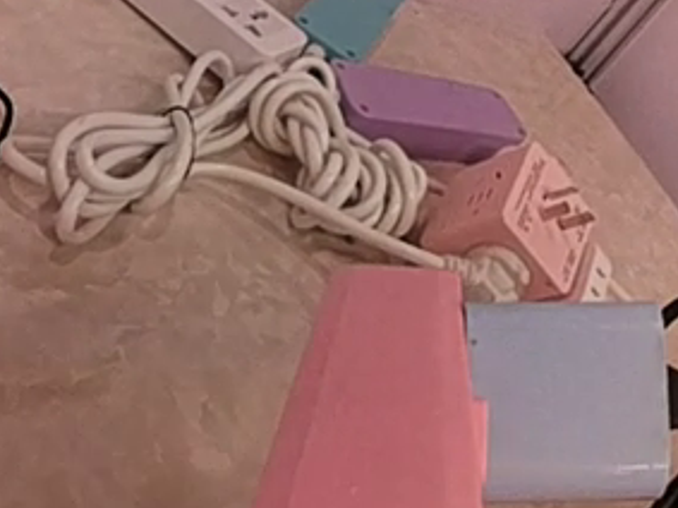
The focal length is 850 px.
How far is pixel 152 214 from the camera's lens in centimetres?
38.6

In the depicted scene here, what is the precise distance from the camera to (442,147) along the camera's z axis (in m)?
0.530

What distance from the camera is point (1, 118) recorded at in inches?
14.64

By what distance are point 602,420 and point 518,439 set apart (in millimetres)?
18

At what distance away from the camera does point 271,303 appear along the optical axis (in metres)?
0.391

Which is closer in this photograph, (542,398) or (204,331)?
(542,398)

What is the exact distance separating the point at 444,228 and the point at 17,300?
212 mm

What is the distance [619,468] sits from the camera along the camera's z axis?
15.8 cm

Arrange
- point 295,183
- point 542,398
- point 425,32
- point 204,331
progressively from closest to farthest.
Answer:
point 542,398
point 204,331
point 295,183
point 425,32

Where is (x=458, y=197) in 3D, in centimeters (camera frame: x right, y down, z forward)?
(6.3, -2.9, 44.1)

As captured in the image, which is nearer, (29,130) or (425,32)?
(29,130)

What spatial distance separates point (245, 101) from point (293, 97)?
0.094ft

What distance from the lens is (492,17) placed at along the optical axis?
0.774 meters

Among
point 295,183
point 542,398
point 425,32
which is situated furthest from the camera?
point 425,32

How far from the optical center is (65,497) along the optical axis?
276 mm

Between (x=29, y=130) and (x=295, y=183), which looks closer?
(x=29, y=130)

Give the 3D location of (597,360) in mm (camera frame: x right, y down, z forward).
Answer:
(53, 22, 169)

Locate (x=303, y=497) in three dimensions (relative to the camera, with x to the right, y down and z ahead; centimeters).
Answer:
(-0.5, 3.1, 10.5)

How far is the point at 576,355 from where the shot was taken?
0.170 m

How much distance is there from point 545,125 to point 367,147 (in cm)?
25.3

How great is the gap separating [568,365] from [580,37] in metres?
0.766

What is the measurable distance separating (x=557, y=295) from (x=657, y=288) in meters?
0.231

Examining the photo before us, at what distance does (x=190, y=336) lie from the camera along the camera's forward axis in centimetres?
35.3
